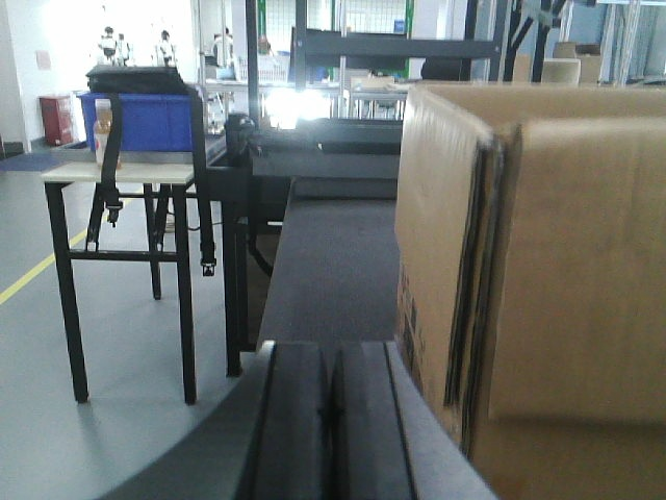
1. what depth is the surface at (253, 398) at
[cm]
Depth: 8.3 centimeters.
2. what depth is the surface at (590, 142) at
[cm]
Depth: 19.7 centimeters.
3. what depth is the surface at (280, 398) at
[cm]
Depth: 8.5 centimeters.
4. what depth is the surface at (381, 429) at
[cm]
Depth: 7.7 centimeters.
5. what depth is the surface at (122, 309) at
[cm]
Depth: 229.2 centimeters.
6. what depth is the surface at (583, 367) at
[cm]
Depth: 22.9 centimeters.
